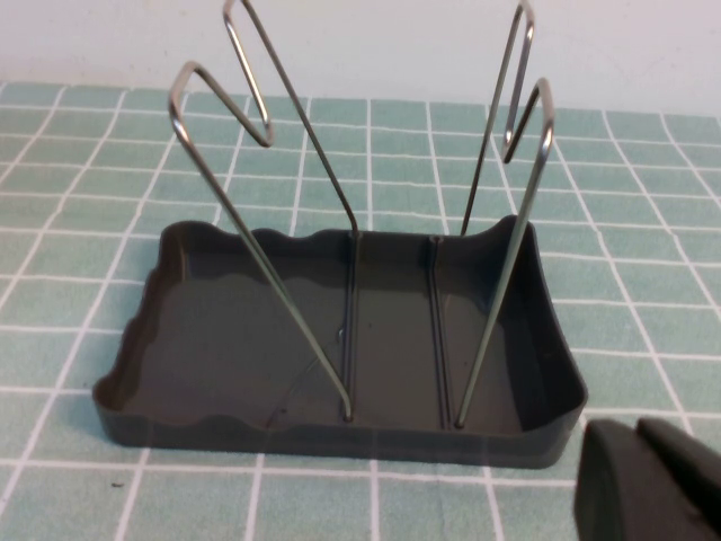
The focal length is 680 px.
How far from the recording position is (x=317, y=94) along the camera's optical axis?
1.932ft

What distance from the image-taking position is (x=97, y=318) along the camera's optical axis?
36.6 centimetres

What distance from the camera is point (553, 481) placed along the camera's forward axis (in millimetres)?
306

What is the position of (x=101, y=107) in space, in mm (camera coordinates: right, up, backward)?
(-206, 143, -553)

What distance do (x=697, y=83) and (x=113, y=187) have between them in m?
0.49

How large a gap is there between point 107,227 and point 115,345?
0.11 m

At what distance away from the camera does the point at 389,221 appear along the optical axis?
0.45 m

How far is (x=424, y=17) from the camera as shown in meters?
0.55

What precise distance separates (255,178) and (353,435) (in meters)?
0.24

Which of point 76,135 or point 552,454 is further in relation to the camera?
point 76,135

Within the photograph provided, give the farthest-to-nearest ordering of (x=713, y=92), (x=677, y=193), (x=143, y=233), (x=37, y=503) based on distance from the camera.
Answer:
1. (x=713, y=92)
2. (x=677, y=193)
3. (x=143, y=233)
4. (x=37, y=503)

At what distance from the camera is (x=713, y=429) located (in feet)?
1.10

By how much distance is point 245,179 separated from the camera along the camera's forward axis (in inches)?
18.98

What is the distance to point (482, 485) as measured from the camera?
302mm

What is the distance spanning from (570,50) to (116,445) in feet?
1.57

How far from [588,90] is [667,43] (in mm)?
71

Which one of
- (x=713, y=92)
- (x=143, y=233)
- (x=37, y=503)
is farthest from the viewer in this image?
(x=713, y=92)

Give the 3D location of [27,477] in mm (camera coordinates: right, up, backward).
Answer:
(-139, -81, -291)

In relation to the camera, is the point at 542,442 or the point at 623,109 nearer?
the point at 542,442

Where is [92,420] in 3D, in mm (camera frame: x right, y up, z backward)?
(-121, -62, -314)

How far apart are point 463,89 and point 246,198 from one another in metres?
0.23

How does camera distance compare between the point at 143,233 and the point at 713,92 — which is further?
the point at 713,92

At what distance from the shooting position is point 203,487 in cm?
29.2
